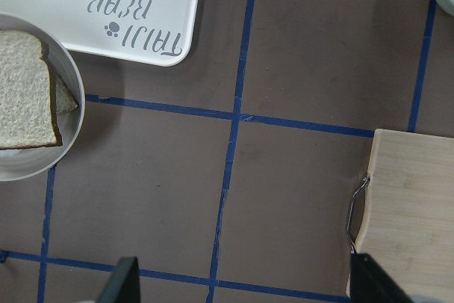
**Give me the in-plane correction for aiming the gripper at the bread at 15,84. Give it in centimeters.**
left: 23.8 cm, up: 9.1 cm

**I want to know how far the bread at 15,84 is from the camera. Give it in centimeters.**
38.7 cm

